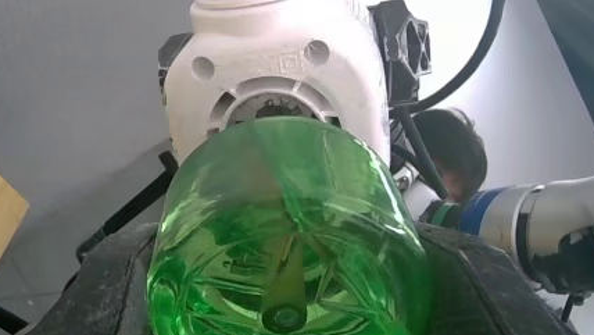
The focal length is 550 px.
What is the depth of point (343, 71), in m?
0.114
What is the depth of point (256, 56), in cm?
11.5
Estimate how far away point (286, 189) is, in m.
0.075
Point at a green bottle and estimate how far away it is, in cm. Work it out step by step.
Position in the image: (289, 282)
Edges: (159, 236), (430, 290)
Span in the image = sqrt((430 - 159)^2 + (290 - 236)^2) = 276 px
Actual span ≈ 4.0 cm
Distance from the camera = focal length * actual span / span in the image = 550 * 4.0 / 276 = 8.0 cm
